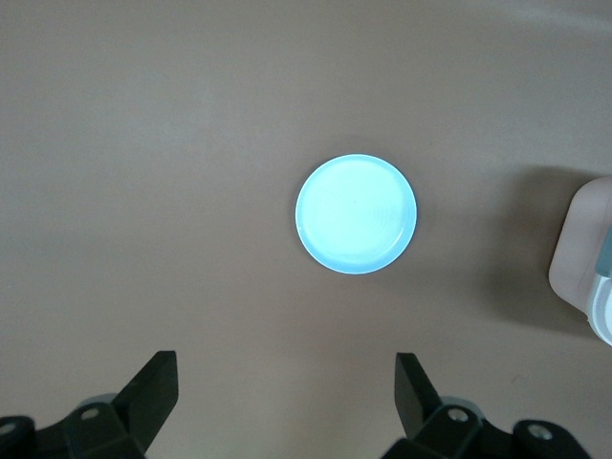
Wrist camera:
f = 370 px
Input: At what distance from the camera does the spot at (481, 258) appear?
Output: Approximately 0.589 m.
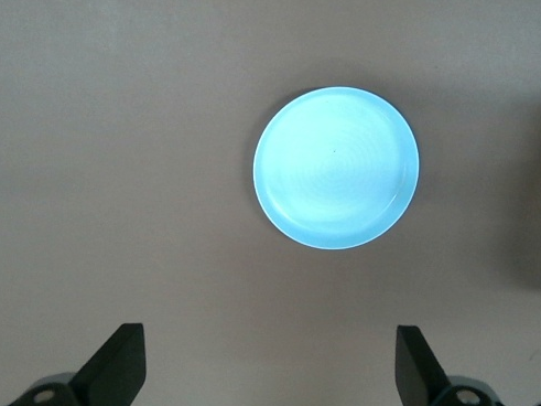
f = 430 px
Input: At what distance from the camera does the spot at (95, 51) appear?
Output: Approximately 0.446 m.
